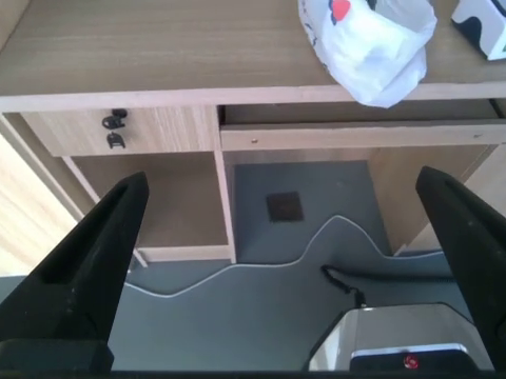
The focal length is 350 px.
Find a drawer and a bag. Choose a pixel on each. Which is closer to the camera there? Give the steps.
Drawer: at (177, 130), depth: about 55.4 cm
Bag: at (369, 35), depth: about 38.2 cm
Compare the depths: 38.2 < 55.4
Closer to the camera: bag
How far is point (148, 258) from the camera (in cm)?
106.0
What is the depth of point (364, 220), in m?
1.152
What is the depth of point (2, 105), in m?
0.480
